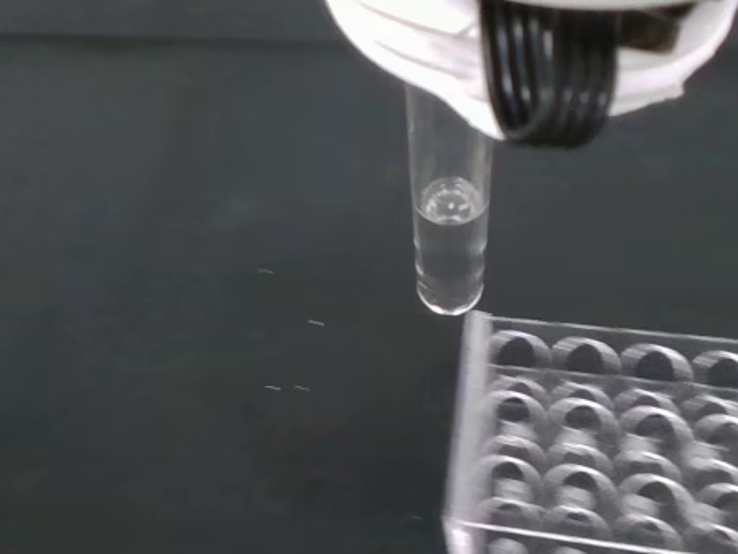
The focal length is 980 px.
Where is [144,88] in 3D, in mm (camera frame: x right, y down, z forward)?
(-130, -110, 573)

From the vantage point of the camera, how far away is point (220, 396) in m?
0.455

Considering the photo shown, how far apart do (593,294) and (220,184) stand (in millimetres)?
203

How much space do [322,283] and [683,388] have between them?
0.174m

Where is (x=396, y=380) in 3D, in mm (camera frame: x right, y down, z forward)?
(13, 47, 450)

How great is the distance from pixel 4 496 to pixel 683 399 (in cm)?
29.9

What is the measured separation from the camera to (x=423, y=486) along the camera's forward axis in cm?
42.0

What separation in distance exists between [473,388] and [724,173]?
0.717ft

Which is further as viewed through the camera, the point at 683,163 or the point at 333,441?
the point at 683,163

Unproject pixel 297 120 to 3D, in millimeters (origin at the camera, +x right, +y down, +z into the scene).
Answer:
(-39, -87, 547)

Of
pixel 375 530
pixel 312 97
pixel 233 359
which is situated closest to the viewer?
pixel 375 530

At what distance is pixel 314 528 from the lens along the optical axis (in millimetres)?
415

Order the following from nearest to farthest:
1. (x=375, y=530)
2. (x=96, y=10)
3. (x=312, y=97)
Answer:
(x=375, y=530) → (x=312, y=97) → (x=96, y=10)

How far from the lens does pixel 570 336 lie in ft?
1.425

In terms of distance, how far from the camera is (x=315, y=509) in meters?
0.420

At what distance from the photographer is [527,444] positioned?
418mm

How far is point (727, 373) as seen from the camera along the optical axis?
0.430 metres

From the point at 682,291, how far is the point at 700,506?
4.21 inches

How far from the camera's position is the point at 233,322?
0.477 metres

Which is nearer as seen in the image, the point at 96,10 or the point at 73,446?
the point at 73,446

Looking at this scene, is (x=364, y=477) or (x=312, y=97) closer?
(x=364, y=477)

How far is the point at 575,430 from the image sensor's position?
421mm
